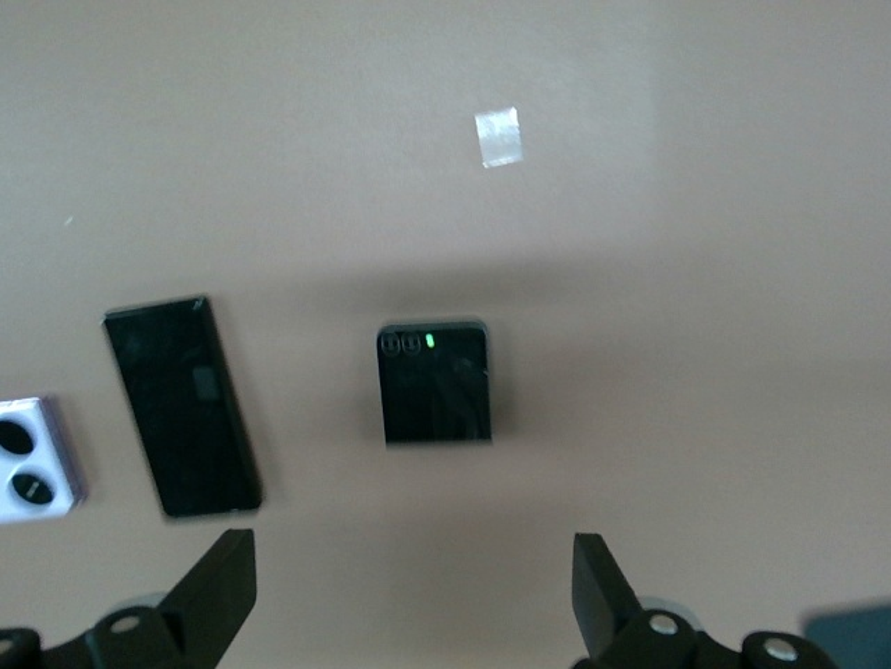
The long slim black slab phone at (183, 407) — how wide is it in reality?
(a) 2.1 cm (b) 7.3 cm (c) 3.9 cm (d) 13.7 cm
b
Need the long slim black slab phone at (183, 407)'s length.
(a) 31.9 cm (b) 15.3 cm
b
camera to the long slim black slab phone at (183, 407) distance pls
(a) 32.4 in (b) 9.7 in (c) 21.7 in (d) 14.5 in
d
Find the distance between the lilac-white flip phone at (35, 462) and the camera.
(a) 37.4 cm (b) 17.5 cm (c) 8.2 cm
a
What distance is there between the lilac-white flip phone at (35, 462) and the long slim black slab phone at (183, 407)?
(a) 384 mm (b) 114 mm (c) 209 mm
b
